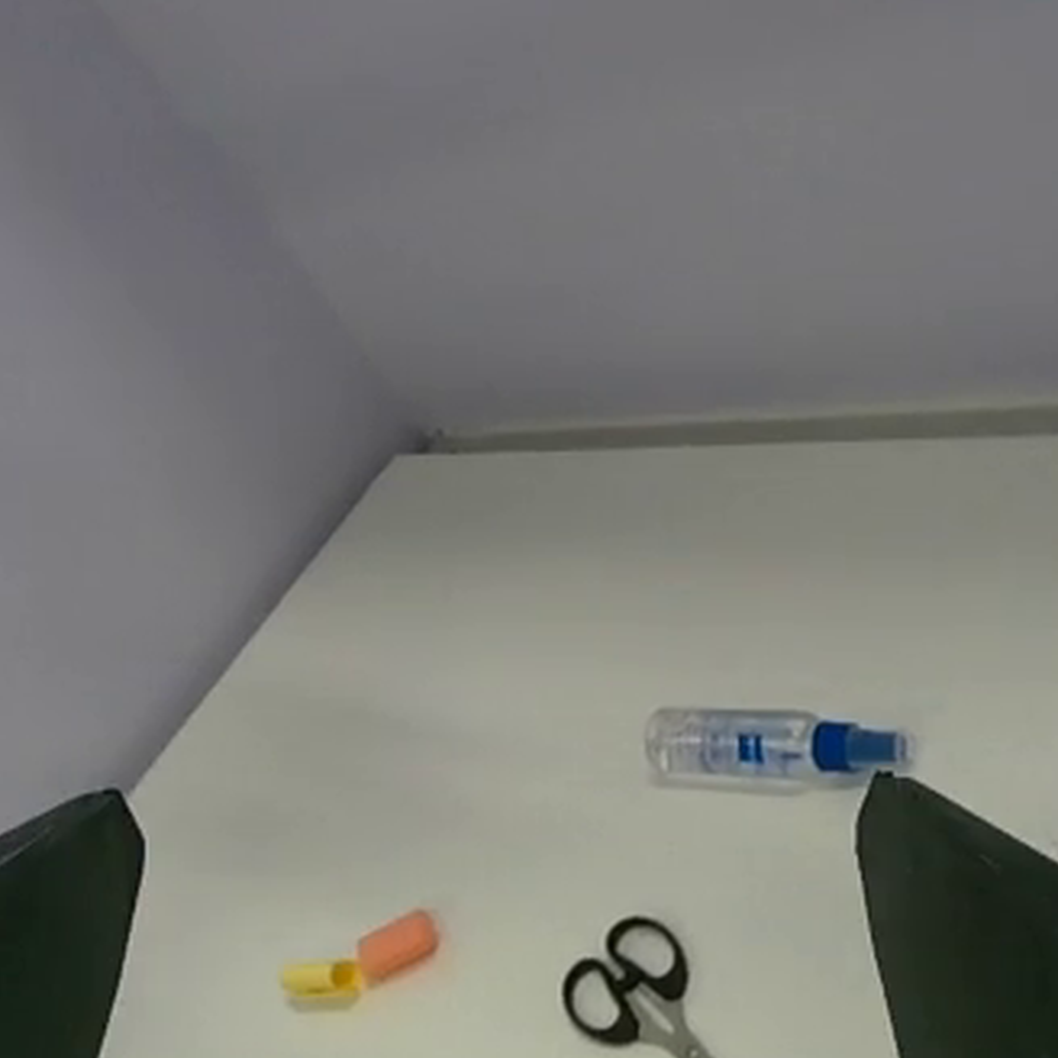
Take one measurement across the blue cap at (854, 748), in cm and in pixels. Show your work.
True span: about 4.0 cm
Edges: (814, 748), (908, 748)
Span in the image = 908 - 814 = 94 px
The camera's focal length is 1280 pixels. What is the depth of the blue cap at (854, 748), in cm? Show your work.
Distance from the camera = focal length * true span / span in the image = 1280 * 4.0 / 94 = 54.5 cm
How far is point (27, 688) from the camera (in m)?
0.868
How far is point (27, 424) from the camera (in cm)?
84.7
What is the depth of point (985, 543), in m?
0.637
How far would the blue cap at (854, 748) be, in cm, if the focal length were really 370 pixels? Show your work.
Distance from the camera = focal length * true span / span in the image = 370 * 4.0 / 94 = 15.7 cm
